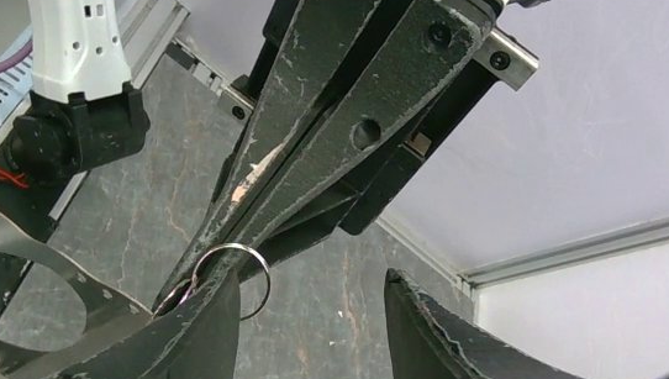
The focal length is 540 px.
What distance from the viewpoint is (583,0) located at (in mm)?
619

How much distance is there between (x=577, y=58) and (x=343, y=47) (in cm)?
60.9

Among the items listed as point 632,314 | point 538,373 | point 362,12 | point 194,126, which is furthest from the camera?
point 632,314

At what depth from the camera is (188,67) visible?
0.72m

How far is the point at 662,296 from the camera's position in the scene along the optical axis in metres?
0.81

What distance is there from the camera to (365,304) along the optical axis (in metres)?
0.79

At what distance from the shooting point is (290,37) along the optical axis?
0.510 feet

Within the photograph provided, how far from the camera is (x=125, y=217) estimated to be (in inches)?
22.39

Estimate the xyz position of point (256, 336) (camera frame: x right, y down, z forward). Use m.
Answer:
(-0.095, 0.178, 0.633)

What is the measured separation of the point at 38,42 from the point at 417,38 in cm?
36.0

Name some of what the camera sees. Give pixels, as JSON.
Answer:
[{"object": "ring", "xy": [257, 272]}]

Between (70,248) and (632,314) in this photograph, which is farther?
(632,314)

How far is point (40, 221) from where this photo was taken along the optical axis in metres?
0.50

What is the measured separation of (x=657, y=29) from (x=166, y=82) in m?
0.58

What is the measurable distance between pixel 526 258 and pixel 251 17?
0.64 m

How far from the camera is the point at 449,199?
0.91m

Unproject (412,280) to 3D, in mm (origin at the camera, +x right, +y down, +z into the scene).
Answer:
(130, 154, 892)

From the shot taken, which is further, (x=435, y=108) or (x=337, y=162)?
(x=435, y=108)
